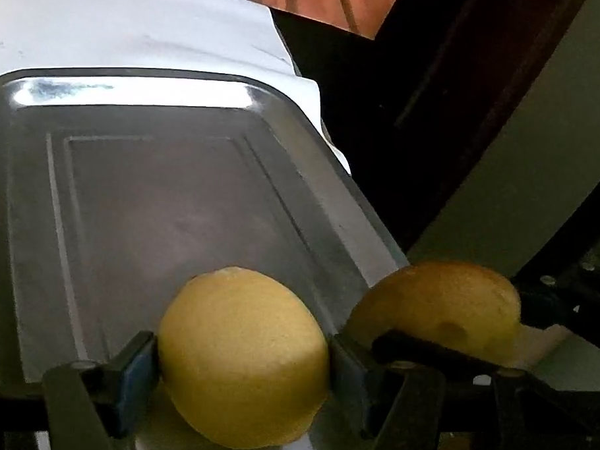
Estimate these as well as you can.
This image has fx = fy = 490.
If this image were projected onto a thin screen and watched from in front of the screen, would the pear appear to the right or left of the yellow lemon? Format: JSON -> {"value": "right"}
Does moving the pear to the image centre require decreasing its x-coordinate? Format: JSON -> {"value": "yes"}
